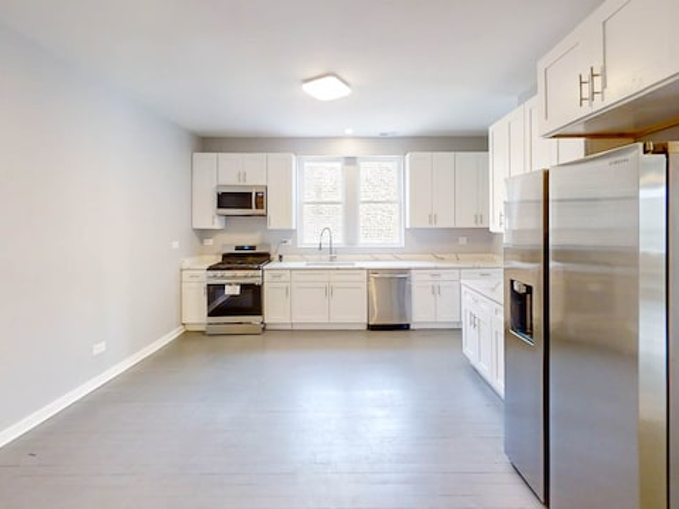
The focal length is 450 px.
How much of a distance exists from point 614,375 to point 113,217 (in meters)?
4.17

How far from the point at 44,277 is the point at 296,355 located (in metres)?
2.46

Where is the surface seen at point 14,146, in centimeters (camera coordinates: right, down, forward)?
(-213, -71, 300)

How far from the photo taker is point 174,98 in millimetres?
4544

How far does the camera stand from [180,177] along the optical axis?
19.4ft

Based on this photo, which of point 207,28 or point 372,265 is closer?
point 207,28

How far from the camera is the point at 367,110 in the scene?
5.01 meters

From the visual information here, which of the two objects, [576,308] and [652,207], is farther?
[576,308]

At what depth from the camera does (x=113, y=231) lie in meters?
4.27

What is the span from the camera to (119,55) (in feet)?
11.2

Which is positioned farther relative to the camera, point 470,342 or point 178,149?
point 178,149

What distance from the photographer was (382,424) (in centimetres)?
310

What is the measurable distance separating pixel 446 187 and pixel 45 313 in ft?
15.8

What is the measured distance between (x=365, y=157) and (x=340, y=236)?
1223 millimetres

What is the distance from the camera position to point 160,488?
2392mm

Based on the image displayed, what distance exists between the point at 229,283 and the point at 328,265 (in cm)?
133

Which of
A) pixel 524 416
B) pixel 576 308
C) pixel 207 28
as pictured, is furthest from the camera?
pixel 207 28

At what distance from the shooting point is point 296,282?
5.98 meters

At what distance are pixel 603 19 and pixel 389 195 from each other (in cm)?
475

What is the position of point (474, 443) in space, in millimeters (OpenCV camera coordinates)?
(852, 1189, 2826)

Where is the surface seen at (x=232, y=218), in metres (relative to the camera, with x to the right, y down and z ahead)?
(-1.56, -0.53, 6.61)

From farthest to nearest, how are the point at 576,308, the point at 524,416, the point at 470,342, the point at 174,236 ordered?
1. the point at 174,236
2. the point at 470,342
3. the point at 524,416
4. the point at 576,308

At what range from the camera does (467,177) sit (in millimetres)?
6190
